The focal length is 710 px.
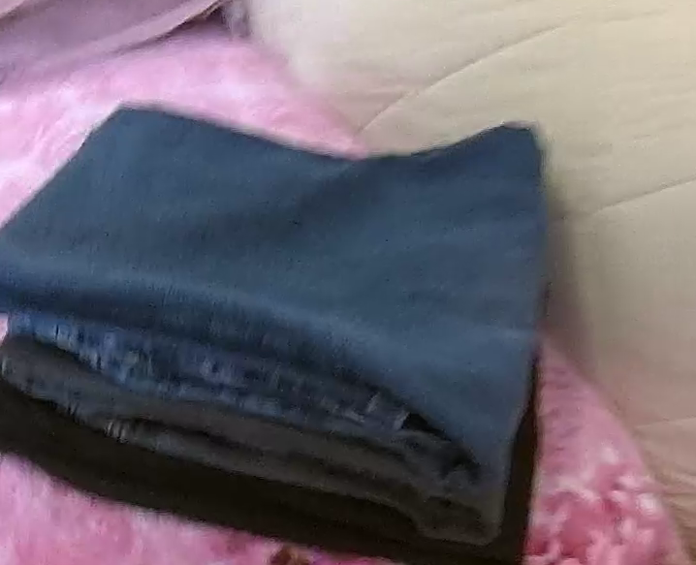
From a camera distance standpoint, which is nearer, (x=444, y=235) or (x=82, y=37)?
(x=444, y=235)

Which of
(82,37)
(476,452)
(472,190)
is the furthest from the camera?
(82,37)

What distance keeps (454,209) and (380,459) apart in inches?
6.80

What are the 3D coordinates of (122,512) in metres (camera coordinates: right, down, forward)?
(-0.132, 0.129, 0.395)

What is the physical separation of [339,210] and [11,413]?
23.5 cm

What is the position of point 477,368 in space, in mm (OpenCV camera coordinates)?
(65, 42, 362)

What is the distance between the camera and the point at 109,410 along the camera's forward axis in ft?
1.27

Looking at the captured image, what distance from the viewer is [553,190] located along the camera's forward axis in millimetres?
518

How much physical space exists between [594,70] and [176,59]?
54.6 cm

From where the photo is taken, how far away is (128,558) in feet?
1.22

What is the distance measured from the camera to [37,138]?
0.74 meters

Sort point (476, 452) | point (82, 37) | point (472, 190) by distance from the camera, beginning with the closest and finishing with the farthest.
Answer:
1. point (476, 452)
2. point (472, 190)
3. point (82, 37)

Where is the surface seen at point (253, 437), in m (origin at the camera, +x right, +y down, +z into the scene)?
(-0.049, 0.079, 0.371)

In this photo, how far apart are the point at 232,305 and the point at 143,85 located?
0.56 metres

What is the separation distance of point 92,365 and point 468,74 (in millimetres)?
387

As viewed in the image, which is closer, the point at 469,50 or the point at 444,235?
the point at 444,235

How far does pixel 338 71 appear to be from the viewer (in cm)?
74.4

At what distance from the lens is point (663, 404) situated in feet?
1.51

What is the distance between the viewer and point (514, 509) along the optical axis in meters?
0.38

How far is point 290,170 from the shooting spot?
18.35 inches

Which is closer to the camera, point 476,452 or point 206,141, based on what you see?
point 476,452

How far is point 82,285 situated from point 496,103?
1.163ft

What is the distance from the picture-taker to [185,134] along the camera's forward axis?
0.48 m
